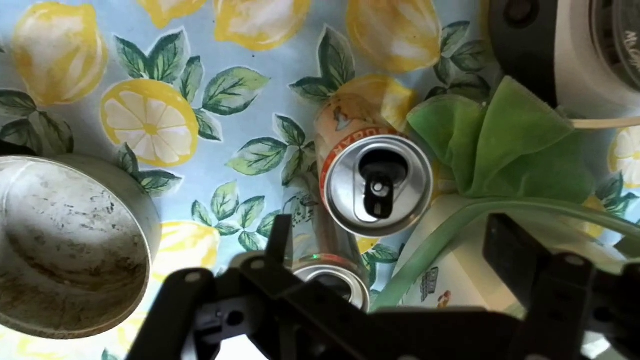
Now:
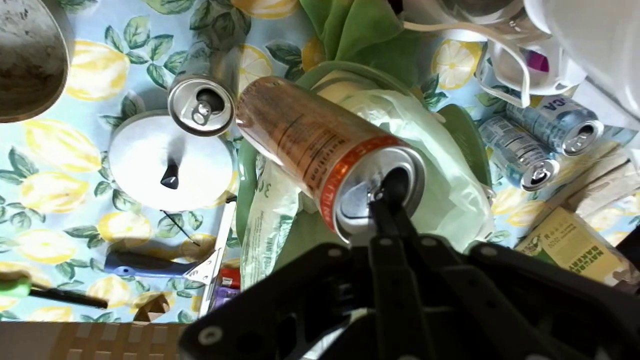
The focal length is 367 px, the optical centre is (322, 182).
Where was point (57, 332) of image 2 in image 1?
out of view
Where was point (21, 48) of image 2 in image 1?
[109, 243]
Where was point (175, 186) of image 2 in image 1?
out of view
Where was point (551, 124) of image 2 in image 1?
out of view
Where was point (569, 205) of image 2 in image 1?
out of view
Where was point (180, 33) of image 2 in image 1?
[272, 192]
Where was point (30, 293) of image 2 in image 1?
out of view
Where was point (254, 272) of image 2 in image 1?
out of view
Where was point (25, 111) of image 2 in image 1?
[110, 318]
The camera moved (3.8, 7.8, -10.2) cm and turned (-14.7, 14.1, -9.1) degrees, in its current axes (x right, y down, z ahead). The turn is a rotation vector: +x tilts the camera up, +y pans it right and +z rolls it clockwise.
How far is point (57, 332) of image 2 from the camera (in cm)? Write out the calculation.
Same point in image 1: out of view, so can't triangulate
Estimated depth ≈ 79.6 cm
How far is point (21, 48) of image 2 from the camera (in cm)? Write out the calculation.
Same point in image 1: (109, 243)
Lens distortion: small
With the camera's turn undone = (109, 243) rotated by (14.7, -14.1, 9.1) degrees = (-37, 101)
Disparity in x = -37 - 21 = -58 px
Pixels from centre = -37 - 322 = -359 px
Depth = (focal length · move right - pixels from centre · move ahead) / disparity = (367 · 3.8 - (-359) · (-10.2)) / (-58) = (1394.6 - 3661.8) / (-58) = -2267.2 / (-58) = 39.1 cm
